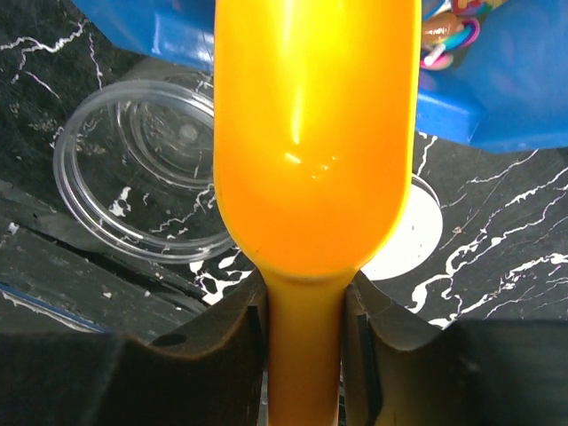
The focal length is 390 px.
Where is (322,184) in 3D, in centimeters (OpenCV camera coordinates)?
(1.0, -0.8, 10.1)

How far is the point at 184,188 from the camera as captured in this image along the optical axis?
238mm

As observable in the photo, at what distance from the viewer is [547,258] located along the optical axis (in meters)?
0.268

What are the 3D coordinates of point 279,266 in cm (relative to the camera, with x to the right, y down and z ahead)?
(-0.1, 1.5, 10.7)

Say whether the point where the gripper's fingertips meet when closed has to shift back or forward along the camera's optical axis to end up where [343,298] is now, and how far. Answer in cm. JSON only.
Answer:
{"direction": "back", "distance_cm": 3.5}

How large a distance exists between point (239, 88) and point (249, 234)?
0.128 feet

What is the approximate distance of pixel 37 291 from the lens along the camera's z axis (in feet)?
0.976

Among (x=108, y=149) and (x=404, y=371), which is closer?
(x=404, y=371)

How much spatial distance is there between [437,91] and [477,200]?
127 millimetres

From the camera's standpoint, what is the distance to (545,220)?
24.7 centimetres

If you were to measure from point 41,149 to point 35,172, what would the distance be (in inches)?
0.69

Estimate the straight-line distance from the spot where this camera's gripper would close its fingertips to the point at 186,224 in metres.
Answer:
0.128

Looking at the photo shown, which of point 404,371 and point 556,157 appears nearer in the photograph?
point 404,371

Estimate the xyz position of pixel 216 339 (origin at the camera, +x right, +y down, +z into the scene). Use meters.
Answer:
(-0.012, 0.024, 0.072)

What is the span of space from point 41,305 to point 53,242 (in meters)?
0.066

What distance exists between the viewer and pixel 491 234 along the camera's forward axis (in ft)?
0.838

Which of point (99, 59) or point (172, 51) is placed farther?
point (99, 59)

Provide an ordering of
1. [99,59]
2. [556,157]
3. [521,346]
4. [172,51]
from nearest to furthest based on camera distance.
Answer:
1. [521,346]
2. [172,51]
3. [99,59]
4. [556,157]

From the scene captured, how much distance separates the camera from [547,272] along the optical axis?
276 millimetres

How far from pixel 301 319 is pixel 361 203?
0.123 feet

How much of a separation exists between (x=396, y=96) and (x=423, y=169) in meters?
0.138

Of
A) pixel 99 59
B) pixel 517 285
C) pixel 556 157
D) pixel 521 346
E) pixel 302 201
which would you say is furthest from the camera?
pixel 517 285

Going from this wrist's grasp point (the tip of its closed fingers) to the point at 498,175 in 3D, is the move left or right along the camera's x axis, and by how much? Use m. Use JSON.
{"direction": "right", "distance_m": 0.123}

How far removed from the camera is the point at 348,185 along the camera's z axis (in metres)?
0.102

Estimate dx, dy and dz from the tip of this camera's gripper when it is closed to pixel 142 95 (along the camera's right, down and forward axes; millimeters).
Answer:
(-64, -66, 5)

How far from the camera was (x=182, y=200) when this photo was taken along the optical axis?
0.797ft

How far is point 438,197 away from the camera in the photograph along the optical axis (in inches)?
9.33
